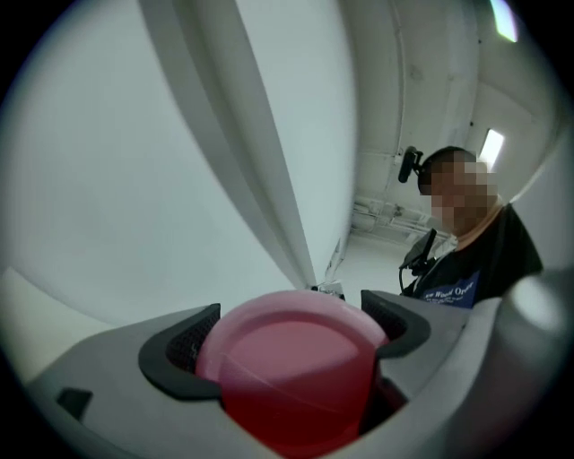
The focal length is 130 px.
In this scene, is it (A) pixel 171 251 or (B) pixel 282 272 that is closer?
(A) pixel 171 251

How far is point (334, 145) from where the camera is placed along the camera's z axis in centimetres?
79.5

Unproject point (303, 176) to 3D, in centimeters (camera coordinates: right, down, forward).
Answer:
(6.1, -23.2, 56.7)

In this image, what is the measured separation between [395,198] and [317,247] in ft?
7.066

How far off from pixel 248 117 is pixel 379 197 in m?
2.437

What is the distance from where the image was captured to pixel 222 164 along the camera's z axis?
434mm

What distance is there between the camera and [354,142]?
1.306 metres

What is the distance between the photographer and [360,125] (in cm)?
138.8

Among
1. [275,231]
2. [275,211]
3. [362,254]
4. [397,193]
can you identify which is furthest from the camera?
[362,254]

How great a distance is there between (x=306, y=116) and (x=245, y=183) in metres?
0.377

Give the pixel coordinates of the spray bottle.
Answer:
[288, 377]

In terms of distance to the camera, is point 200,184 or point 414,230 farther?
point 414,230

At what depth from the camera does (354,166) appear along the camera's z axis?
1.592 metres

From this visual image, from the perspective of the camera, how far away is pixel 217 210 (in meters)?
0.469

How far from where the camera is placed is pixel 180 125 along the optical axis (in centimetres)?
26.8

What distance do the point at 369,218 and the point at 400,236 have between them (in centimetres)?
85.6

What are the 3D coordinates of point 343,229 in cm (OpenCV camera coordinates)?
(80.1, -0.1, 195.3)

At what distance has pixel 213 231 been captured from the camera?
473mm
